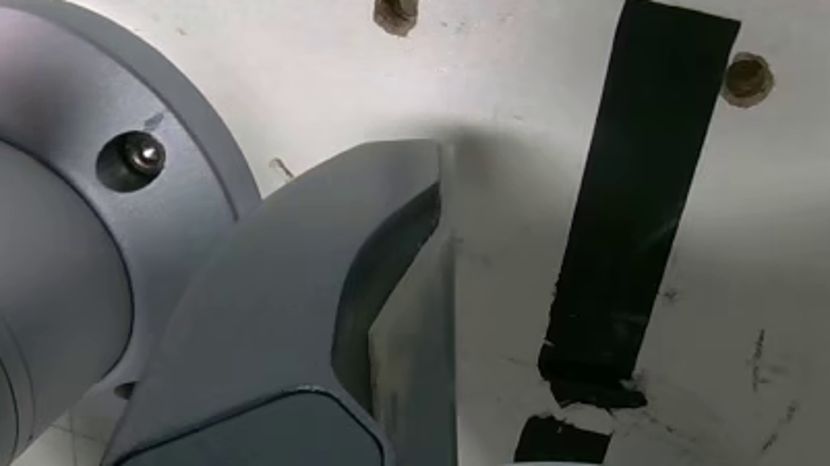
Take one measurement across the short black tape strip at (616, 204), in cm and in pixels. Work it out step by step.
Physical span ≈ 1.9 cm
Opposite edges: (577, 195), (680, 220)
Apparent span = sqrt((680 - 577)^2 + (220 - 195)^2) = 106 px
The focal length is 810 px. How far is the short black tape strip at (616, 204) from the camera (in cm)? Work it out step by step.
Distance from the camera = focal length * physical span / apparent span = 810 * 1.9 / 106 = 14.5 cm
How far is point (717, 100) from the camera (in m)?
0.14
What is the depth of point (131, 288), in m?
0.17
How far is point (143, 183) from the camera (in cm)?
16.1
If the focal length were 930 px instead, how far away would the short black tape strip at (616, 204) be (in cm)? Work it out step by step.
Distance from the camera = focal length * physical span / apparent span = 930 * 1.9 / 106 = 16.7 cm
